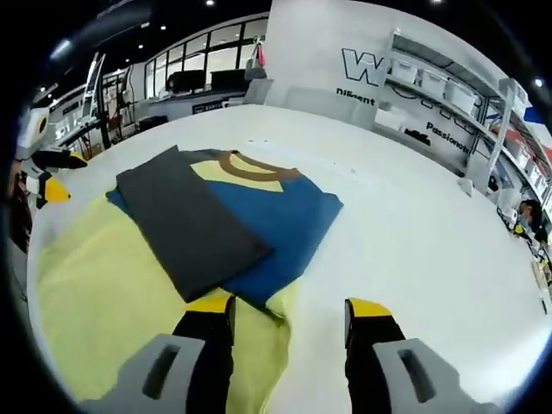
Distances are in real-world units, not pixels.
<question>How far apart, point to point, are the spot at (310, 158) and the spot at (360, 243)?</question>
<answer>~21 cm</answer>
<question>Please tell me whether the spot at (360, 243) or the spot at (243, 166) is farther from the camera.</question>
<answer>The spot at (243, 166), it's more distant.</answer>
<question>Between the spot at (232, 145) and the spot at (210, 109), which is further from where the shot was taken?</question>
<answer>The spot at (210, 109) is deeper.</answer>
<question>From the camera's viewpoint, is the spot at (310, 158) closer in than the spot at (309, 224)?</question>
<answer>no</answer>
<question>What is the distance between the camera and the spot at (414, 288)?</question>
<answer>It's 14 cm away.</answer>
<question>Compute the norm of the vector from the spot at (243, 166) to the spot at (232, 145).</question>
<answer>It comes to 12 cm.</answer>
